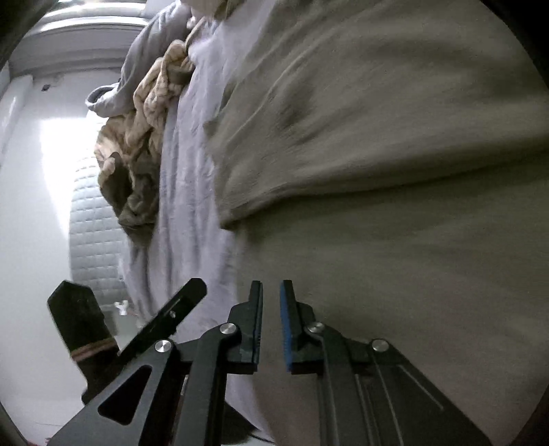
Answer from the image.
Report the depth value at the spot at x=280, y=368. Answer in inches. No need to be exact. 6 inches
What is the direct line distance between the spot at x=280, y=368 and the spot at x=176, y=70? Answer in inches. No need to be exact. 21 inches
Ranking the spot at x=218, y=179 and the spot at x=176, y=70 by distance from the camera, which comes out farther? The spot at x=176, y=70
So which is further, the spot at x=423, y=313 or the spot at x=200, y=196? The spot at x=200, y=196
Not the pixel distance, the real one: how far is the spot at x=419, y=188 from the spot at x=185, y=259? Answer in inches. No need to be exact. 14 inches
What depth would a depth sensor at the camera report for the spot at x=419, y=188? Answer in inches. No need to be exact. 3 inches
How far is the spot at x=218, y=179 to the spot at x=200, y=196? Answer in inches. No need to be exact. 4 inches
